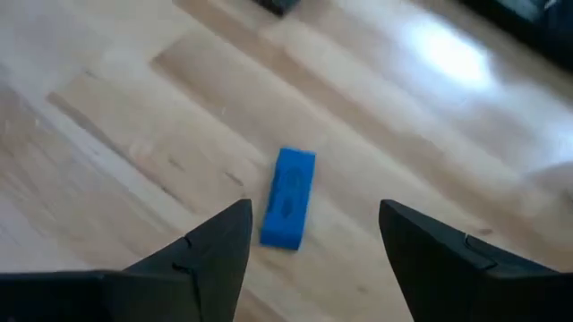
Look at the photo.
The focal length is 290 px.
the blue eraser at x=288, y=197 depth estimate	0.15m.
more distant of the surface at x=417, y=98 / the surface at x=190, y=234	The surface at x=417, y=98.
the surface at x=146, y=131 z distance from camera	0.15m.
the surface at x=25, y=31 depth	0.16m.
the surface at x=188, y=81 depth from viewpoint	0.16m.
